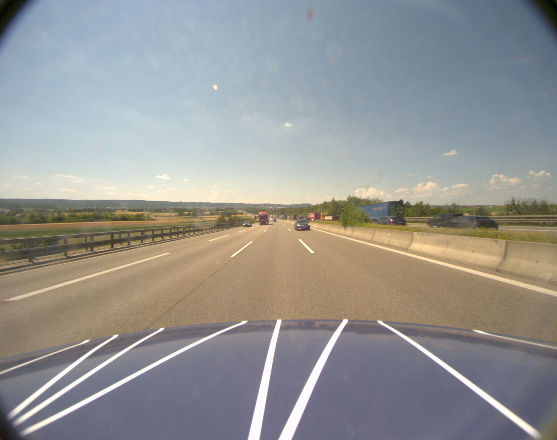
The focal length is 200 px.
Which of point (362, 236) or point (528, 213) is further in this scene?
point (528, 213)

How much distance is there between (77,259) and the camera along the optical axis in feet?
31.4

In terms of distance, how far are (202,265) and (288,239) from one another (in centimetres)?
928

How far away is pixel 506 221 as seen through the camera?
1305cm

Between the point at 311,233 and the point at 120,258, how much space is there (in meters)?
15.5

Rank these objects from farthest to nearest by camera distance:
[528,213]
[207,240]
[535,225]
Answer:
[528,213], [535,225], [207,240]

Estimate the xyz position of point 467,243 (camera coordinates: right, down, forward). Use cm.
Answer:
(576, 66, 601)

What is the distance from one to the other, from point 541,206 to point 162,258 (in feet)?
123

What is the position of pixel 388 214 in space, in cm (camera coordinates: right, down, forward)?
(1767, -120, 3175)

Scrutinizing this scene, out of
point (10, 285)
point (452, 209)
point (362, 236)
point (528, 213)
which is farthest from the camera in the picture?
point (452, 209)

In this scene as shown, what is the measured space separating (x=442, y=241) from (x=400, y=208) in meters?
28.2

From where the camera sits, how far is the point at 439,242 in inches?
277

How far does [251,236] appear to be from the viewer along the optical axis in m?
21.0

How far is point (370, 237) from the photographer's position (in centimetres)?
1231

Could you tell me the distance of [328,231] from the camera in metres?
22.7

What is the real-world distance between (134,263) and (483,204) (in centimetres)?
4176

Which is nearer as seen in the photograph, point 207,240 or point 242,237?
point 207,240

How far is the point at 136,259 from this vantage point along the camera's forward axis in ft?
31.7

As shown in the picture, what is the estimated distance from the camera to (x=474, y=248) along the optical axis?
5.76 meters

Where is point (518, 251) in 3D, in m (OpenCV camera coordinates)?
(5.78, 0.72, 4.73)

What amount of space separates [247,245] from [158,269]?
6.50 m

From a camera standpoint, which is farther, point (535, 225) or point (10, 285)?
point (535, 225)

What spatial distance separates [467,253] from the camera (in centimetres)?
597
